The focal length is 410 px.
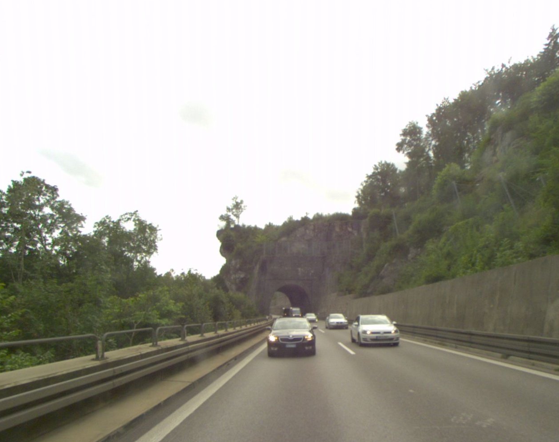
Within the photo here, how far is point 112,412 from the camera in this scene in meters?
6.04

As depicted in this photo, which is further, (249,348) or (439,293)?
(439,293)

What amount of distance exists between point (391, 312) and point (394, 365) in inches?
803

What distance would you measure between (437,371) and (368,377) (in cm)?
208

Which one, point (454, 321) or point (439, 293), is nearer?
point (454, 321)

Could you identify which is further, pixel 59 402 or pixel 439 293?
pixel 439 293

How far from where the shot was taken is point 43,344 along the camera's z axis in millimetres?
20098

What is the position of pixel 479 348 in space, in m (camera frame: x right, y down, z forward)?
(7.12, 4.46, 13.45)

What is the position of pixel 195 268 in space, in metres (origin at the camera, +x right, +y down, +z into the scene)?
(-13.14, 7.59, 64.87)

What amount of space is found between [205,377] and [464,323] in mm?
12026

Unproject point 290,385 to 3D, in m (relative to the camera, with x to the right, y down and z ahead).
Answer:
(0.26, 3.71, 8.68)

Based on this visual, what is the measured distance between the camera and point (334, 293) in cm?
7052

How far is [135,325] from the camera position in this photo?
25514 millimetres

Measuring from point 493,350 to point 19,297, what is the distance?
20482 millimetres

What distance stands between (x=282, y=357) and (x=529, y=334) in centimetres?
826

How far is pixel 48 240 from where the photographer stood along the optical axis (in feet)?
127

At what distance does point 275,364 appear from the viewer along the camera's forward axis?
12.6 metres

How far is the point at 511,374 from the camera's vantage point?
361 inches

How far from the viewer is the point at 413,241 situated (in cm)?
4467

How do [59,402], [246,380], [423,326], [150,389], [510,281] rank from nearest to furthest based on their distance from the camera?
[59,402] → [150,389] → [246,380] → [510,281] → [423,326]

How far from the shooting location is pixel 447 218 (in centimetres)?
4290

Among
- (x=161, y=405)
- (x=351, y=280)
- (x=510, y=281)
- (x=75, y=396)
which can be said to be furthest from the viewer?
(x=351, y=280)

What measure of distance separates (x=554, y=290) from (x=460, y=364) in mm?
3253
